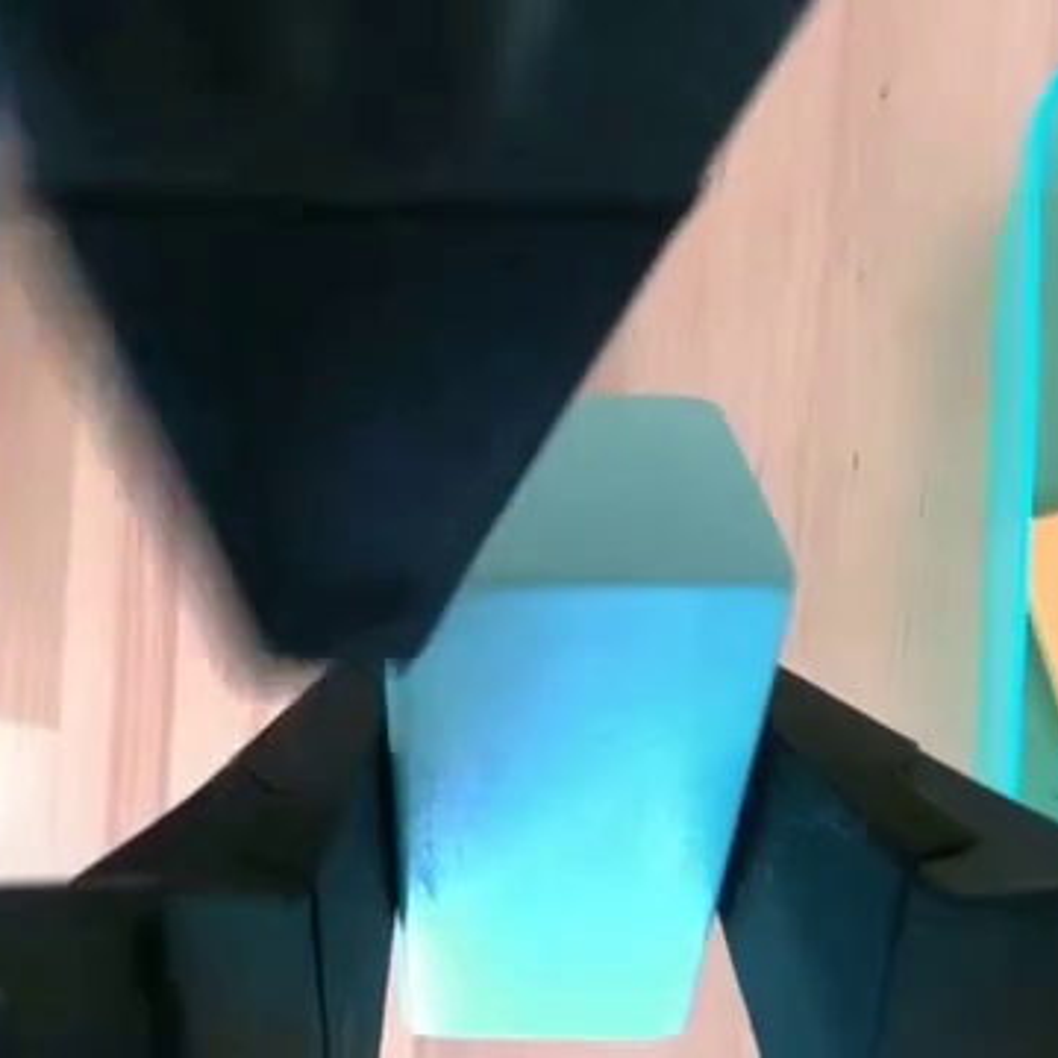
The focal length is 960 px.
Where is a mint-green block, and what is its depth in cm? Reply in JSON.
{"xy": [577, 706], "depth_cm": 7.5}
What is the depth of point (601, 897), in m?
0.09
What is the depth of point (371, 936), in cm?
8.3
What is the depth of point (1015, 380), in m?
0.20
